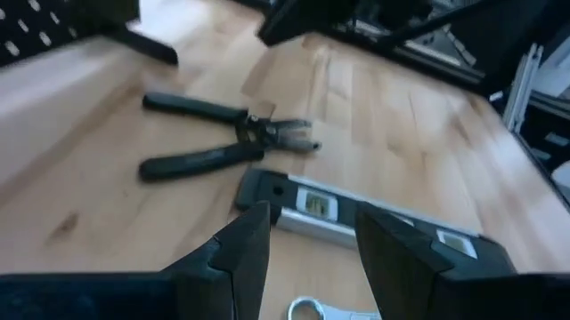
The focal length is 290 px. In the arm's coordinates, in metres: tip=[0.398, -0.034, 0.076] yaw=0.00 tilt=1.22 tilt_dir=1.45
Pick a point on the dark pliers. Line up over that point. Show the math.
Dark pliers: at (176, 165)
Going straight down, the gripper lands at: (259, 302)
Error right in the picture ≈ -0.070 m
Error up in the picture ≈ 0.084 m
Picture right, in the arm's axes = (cos(yaw), sin(yaw)) = (cos(0.00), sin(0.00)) = (1.000, 0.000)
Picture up, in the arm's axes = (-sin(yaw), cos(yaw)) = (0.000, 1.000)
Move = error right × picture right + error up × picture up = -0.070 × (1.000, 0.000) + 0.084 × (0.000, 1.000) = (-0.070, 0.084) m
New position = tip + move = (0.398, -0.034) + (-0.070, 0.084) = (0.328, 0.050) m
Length of the move = √((-0.070)² + 0.084²) = 0.109 m
Lined up before moving (within 0.02 m)? 0.109 ≥ 0.02, so no
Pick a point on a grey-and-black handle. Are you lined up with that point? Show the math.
Grey-and-black handle: at (163, 102)
Going straight down, the gripper lands at: (259, 302)
Error right in the picture ≈ -0.102 m
Error up in the picture ≈ 0.155 m
Picture right, in the arm's axes = (cos(yaw), sin(yaw)) = (cos(0.00), sin(0.00)) = (1.000, 0.000)
Picture up, in the arm's axes = (-sin(yaw), cos(yaw)) = (0.000, 1.000)
Move = error right × picture right + error up × picture up = -0.102 × (1.000, 0.000) + 0.155 × (0.000, 1.000) = (-0.102, 0.155) m
New position = tip + move = (0.398, -0.034) + (-0.102, 0.155) = (0.296, 0.121) m
Length of the move = √((-0.102)² + 0.155²) = 0.186 m
Lined up (within 0.02 m)? 0.186 ≥ 0.02, so no
